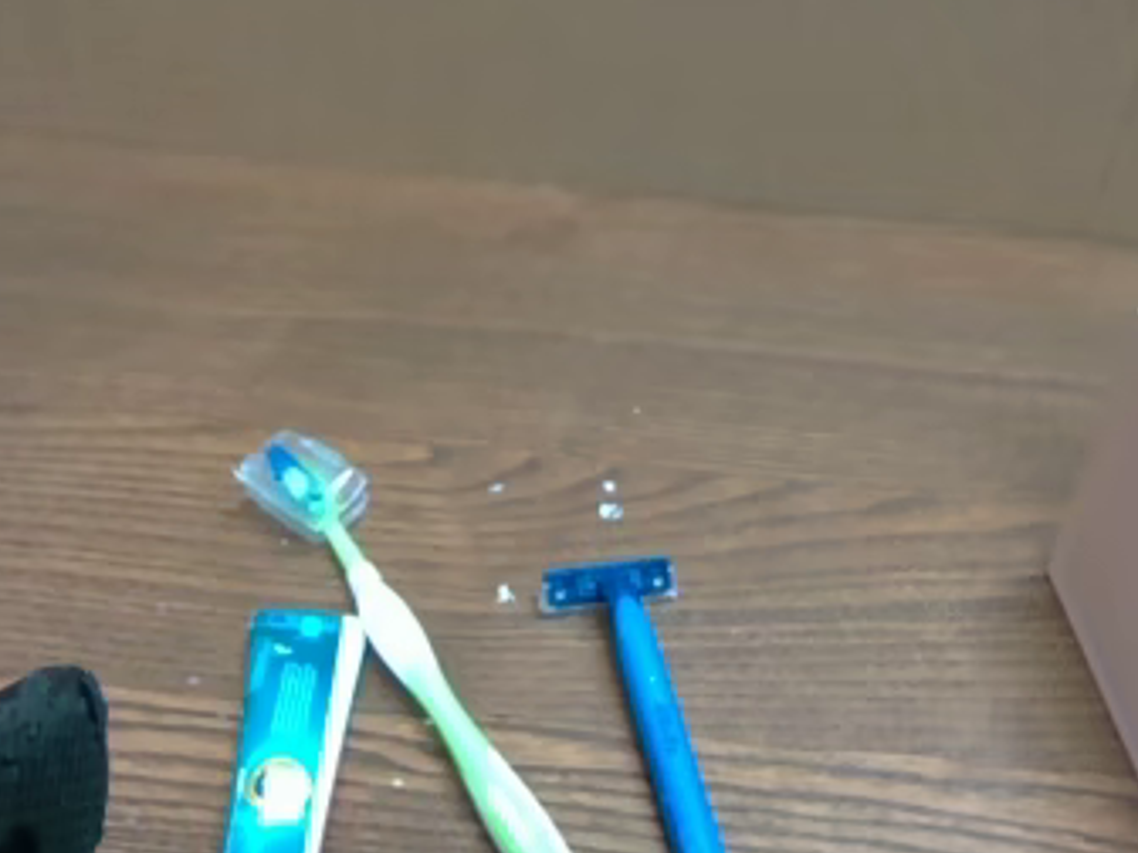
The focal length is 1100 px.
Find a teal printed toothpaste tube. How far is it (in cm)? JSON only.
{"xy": [306, 641], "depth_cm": 30.3}
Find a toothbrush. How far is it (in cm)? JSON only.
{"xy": [299, 478], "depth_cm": 34.9}
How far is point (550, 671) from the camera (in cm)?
31.3
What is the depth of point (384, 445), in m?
0.400
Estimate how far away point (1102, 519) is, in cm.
33.5
